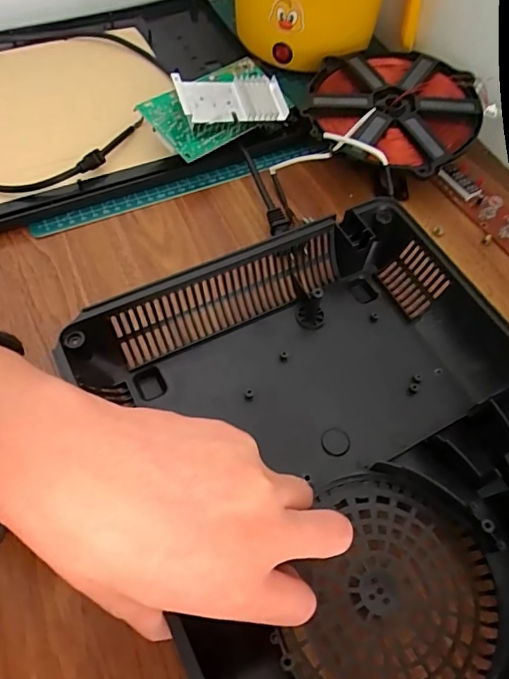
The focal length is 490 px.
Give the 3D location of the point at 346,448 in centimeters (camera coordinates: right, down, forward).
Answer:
(6.0, 7.1, 31.8)

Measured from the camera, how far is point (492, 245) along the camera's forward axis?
0.440 metres

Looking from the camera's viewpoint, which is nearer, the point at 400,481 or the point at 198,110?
the point at 400,481

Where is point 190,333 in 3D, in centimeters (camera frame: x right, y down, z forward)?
(-4.7, -0.4, 35.9)

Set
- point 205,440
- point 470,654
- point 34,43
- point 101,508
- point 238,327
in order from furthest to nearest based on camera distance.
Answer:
point 34,43
point 238,327
point 470,654
point 205,440
point 101,508

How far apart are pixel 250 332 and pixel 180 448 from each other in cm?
17.0

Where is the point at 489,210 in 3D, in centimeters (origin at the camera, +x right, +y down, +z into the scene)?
(21.6, -11.8, 45.1)

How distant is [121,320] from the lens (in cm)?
32.3

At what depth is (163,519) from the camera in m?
0.187

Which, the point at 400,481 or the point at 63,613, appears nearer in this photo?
the point at 63,613

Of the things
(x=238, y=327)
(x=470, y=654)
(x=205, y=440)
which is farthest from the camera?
(x=238, y=327)

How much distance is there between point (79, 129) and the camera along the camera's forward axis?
0.580 meters

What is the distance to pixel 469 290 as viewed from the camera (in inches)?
13.73

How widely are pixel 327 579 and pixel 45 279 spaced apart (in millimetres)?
297

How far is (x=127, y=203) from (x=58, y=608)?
313 millimetres

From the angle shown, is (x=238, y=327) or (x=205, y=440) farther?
(x=238, y=327)

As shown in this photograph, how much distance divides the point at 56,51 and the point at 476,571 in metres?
0.637

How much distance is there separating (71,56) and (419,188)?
414 mm

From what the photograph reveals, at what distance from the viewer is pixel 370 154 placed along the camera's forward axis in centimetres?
44.0

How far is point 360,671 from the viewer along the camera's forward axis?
0.854 ft

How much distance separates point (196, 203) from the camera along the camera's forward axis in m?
0.442

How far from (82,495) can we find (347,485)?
0.176m

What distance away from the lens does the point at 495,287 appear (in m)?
0.418
